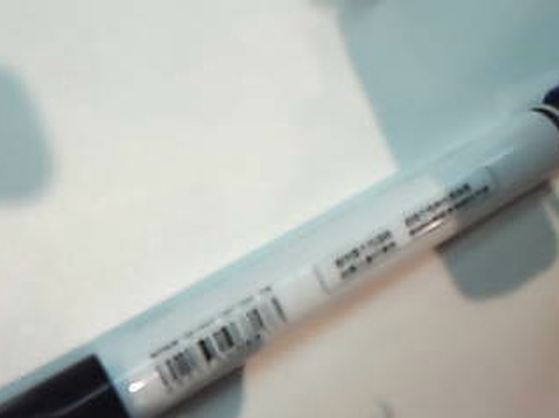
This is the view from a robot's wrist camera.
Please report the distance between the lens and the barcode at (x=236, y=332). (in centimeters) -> 14.0 cm
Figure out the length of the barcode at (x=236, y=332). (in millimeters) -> 24 mm
